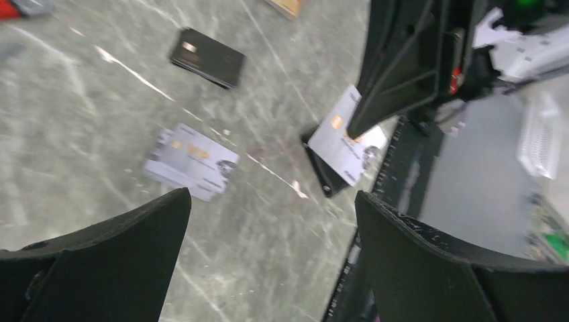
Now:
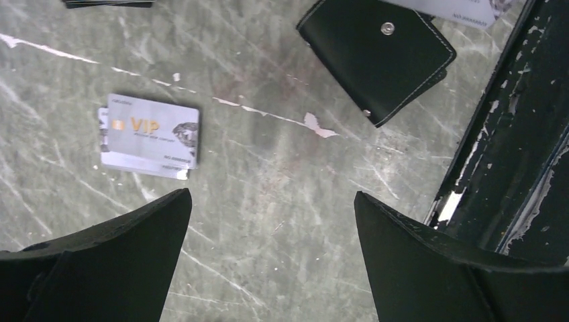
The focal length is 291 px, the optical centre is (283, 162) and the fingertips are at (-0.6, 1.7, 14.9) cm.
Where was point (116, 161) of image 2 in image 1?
[159, 170]
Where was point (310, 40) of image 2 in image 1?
[308, 143]
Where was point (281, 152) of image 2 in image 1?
[276, 199]
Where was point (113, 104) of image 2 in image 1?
[179, 130]
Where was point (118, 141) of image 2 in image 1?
[170, 156]
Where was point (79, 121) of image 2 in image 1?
[135, 131]
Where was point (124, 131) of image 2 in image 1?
[179, 151]
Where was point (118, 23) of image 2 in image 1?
[200, 86]
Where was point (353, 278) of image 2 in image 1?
[302, 303]
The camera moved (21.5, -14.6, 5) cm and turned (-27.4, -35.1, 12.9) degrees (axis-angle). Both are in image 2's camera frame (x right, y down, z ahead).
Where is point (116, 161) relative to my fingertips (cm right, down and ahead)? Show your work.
In image 1: (159, 170)
Lens distortion: small
Corrected for the turn = (159, 170) rotated by (27.4, 35.1, -12.9) degrees = (332, 31)
Disparity in x = 332 - 116 = 216 px
Pixels from centre = 332 - 283 = 49 px
Depth = (focal length * move right - pixels from centre * move ahead) / disparity = (291 * 21.5 - 49 * 5) / 216 = (6256.5 - 245) / 216 = 6011.5 / 216 = 27.8 cm
Right of the camera ≈ -16.1 cm
Down from the camera ≈ -0.1 cm
From the fingertips = (right, down, depth) - fingertips = (-16.1, -0.1, 27.8) - (-0.6, 1.7, 14.9) = (-15.5, -1.8, 12.9) cm
Would the fingertips close on that exact spot? no
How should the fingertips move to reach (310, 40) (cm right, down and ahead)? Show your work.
In image 1: (308, 143)
Lens distortion: small
Corrected for the turn = (308, 143) rotated by (27.4, 35.1, -12.9) degrees = (530, -91)
Disparity in x = 530 - 310 = 220 px
Pixels from centre = 530 - 283 = 247 px
Depth = (focal length * move right - pixels from centre * move ahead) / disparity = (291 * 21.5 - 247 * 5) / 220 = (6256.5 - 1235) / 220 = 5021.5 / 220 = 22.8 cm
Right of the camera = (x - centre x) * depth / focal length = (310 - 283) * 22.8 / 291 = 2.1 cm
Down from the camera = (y - centre y) * depth / focal length = (40 - 162) * 22.8 / 291 = -9.6 cm
From the fingertips = (right, down, depth) - fingertips = (2.1, -9.6, 22.8) - (-0.6, 1.7, 14.9) = (2.7, -11.3, 7.9) cm
Would the fingertips close on that exact spot? no
